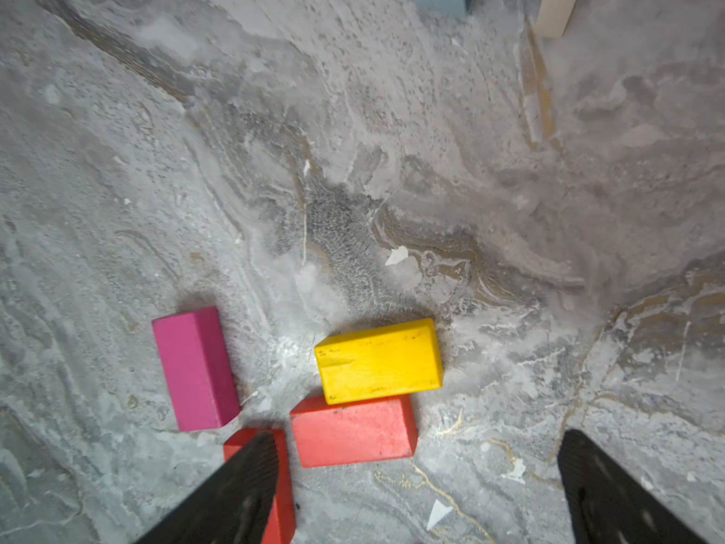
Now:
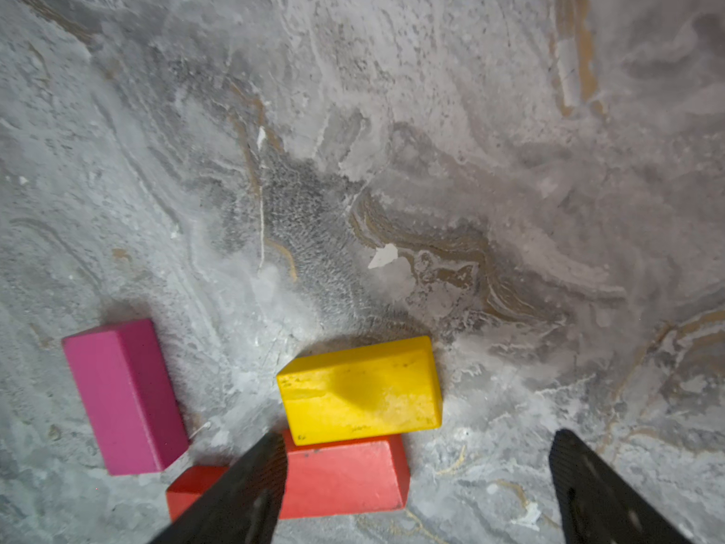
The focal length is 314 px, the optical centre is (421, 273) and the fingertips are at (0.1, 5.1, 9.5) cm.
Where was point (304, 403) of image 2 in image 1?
[335, 369]
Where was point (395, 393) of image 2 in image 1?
[406, 360]
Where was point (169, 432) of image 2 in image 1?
[226, 398]
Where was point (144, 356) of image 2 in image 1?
[211, 336]
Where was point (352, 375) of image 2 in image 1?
[372, 346]
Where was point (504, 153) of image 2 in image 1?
[488, 177]
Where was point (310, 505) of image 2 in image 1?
[336, 455]
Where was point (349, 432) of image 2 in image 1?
[370, 393]
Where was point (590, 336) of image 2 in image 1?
[559, 317]
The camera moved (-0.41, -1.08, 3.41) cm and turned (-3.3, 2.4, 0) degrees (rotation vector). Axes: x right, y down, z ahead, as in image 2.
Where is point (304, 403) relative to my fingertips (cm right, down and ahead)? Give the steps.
Match in image 1: (335, 369)
Lens distortion: small
Without the rotation = (335, 369) rotated by (3.3, -2.4, 0) degrees = (322, 351)
Disparity in y = 351 - 403 = -52 px
Pixels from centre = 351 - 273 = 78 px
Depth = (focal length · move down - pixels from centre · move ahead) / disparity = (314 · (-1.08) - 78 · 3.41) / (-52) = (-339.12 - 265.98) / (-52) = -605.1 / (-52) = 11.6 cm
Right of the camera ≈ -4.3 cm
Down from the camera ≈ 4.5 cm
From the fingertips = (right, down, depth) - fingertips = (-4.3, 4.5, 11.6) - (0.1, 5.1, 9.5) = (-4.4, -0.6, 2.1) cm
Between the fingers? no
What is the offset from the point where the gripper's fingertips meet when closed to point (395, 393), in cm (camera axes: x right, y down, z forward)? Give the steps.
Match in image 1: (406, 360)
Lens distortion: small
Without the rotation = (406, 360) rotated by (3.3, -2.4, 0) degrees = (393, 341)
Disparity in y = 341 - 393 = -52 px
Pixels from centre = 341 - 273 = 68 px
Depth = (focal length · move down - pixels from centre · move ahead) / disparity = (314 · (-1.08) - 68 · 3.41) / (-52) = (-339.12 - 231.88) / (-52) = -571 / (-52) = 11.0 cm
Right of the camera ≈ -0.9 cm
Down from the camera ≈ 3.9 cm
From the fingertips = (right, down, depth) - fingertips = (-0.9, 3.9, 11.0) - (0.1, 5.1, 9.5) = (-1.0, -1.2, 1.5) cm
Between the fingers? no
